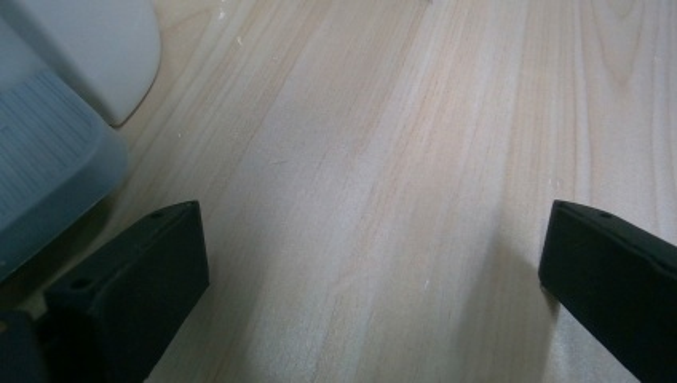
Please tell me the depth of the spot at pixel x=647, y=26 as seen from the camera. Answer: ~14.2cm.
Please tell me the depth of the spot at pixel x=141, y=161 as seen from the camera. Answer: ~11.2cm.
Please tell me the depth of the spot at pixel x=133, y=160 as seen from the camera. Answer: ~11.3cm.
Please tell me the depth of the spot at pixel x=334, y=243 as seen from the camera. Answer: ~10.0cm.
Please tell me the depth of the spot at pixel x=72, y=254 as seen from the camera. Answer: ~9.8cm.
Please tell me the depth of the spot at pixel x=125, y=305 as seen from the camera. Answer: ~5.7cm.
